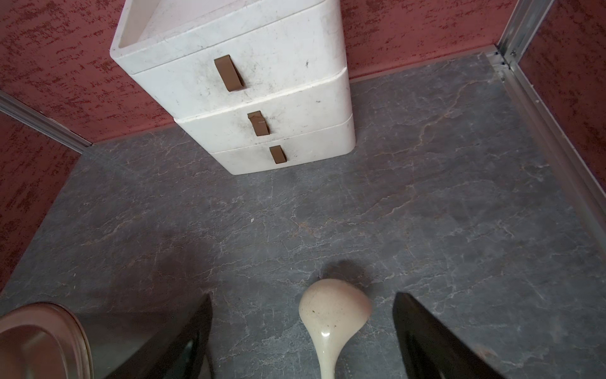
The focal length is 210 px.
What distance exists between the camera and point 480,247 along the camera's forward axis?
0.895 feet

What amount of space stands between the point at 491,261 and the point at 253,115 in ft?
1.165

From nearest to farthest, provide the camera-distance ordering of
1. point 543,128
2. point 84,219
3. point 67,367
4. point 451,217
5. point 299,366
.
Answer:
1. point 67,367
2. point 299,366
3. point 451,217
4. point 543,128
5. point 84,219

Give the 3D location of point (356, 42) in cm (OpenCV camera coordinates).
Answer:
(11.6, -27.0, 43.2)

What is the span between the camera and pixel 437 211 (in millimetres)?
305

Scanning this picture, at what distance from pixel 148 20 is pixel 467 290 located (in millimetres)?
531

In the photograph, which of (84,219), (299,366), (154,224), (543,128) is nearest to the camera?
(299,366)

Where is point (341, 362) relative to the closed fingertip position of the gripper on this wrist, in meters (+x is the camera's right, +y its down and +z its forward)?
(0.053, 0.155, 0.170)

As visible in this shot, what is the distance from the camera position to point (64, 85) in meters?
0.540

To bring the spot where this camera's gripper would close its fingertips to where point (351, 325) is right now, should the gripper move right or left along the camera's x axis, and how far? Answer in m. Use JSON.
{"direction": "right", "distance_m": 0.056}

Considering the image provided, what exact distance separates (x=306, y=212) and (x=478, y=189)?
0.834 feet

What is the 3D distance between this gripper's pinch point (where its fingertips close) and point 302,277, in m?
0.240

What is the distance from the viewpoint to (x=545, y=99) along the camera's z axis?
1.214 feet

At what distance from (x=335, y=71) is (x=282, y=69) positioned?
0.209 ft

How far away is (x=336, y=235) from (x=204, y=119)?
0.260m

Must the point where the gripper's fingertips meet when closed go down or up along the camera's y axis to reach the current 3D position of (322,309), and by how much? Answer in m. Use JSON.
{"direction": "down", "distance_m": 0.083}

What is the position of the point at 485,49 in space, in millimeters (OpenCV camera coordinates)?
(364, -246, 413)

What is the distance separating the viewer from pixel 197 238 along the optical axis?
0.409m

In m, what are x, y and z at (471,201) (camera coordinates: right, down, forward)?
(0.241, 0.022, 0.298)

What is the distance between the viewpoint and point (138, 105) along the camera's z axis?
591 mm

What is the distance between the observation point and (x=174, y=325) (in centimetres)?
7.4

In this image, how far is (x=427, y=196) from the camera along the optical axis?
1.047 feet

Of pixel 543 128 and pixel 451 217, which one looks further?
pixel 543 128

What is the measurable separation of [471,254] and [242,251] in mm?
336

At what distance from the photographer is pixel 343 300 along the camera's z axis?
0.808 feet

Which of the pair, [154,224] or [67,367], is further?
[154,224]
